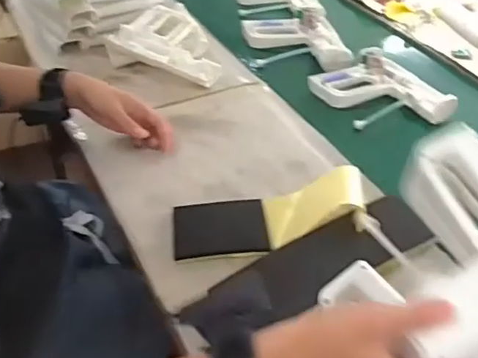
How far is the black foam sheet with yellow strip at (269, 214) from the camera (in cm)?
73.6
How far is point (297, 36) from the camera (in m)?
1.133
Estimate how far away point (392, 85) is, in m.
0.993
